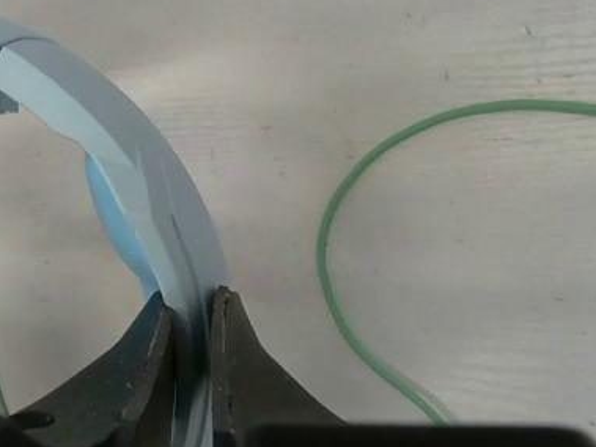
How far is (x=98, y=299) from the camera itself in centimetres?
32.4

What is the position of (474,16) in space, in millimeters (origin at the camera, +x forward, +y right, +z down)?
(235, 64, -76)

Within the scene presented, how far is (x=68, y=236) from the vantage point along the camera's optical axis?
329 millimetres

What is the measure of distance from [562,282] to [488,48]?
89 mm

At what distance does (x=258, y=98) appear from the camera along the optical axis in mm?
273

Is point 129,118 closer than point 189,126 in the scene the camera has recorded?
Yes

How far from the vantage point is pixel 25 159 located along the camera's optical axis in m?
0.338

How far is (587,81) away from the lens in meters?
0.223

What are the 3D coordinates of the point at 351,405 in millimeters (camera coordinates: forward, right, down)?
(82, 7, 24)

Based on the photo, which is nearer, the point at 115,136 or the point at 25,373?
the point at 115,136

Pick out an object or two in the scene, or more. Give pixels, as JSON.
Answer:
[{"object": "cable", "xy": [335, 203]}]

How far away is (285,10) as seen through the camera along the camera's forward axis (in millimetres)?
265

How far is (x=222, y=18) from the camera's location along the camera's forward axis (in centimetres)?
27.7

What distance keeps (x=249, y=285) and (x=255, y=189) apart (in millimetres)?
44

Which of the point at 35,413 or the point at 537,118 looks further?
the point at 537,118

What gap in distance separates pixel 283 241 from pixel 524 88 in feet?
0.368

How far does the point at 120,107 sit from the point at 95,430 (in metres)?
0.078

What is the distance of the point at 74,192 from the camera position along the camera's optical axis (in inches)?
12.76
